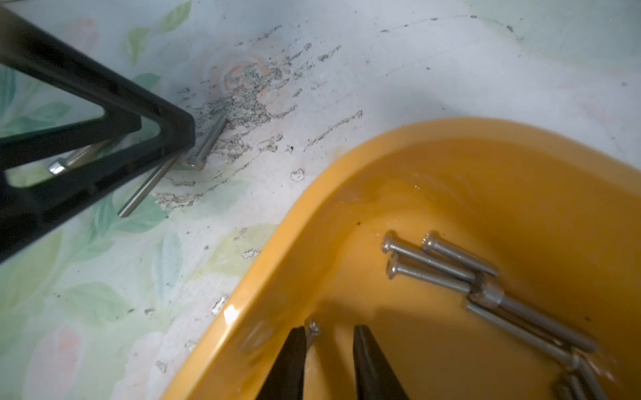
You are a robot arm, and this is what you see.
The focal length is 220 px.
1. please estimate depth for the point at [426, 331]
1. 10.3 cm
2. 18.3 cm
1
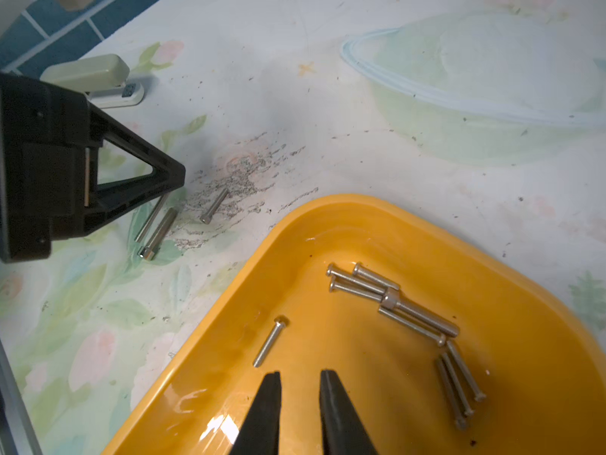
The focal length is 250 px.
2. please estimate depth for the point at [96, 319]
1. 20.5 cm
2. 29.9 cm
1
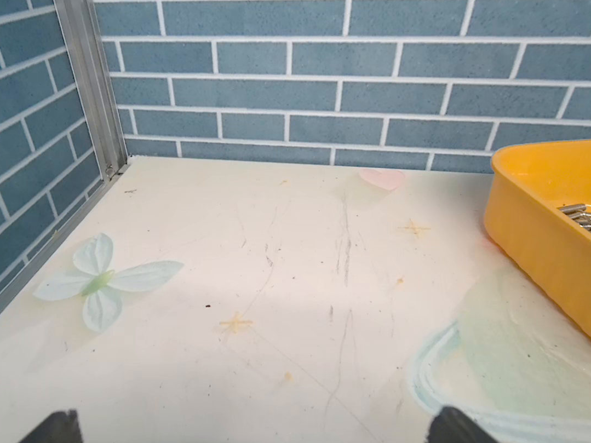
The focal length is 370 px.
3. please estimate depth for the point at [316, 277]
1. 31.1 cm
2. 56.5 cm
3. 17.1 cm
1
